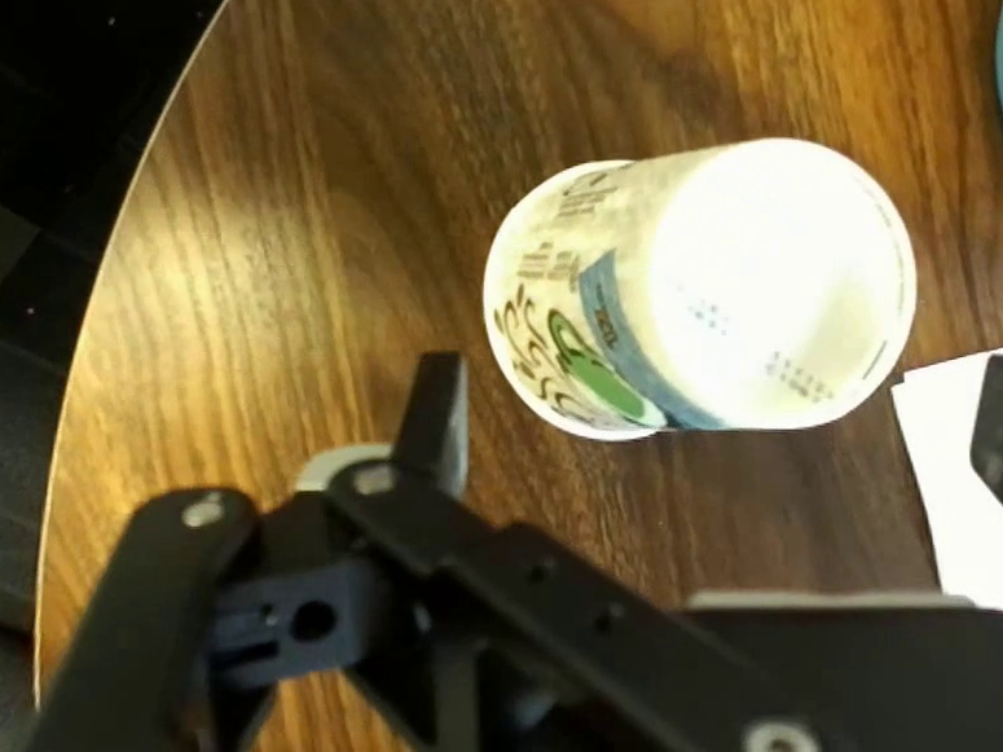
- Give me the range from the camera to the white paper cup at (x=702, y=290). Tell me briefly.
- I'd estimate 18.8cm.
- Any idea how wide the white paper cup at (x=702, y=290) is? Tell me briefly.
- That'd be about 5.7cm.
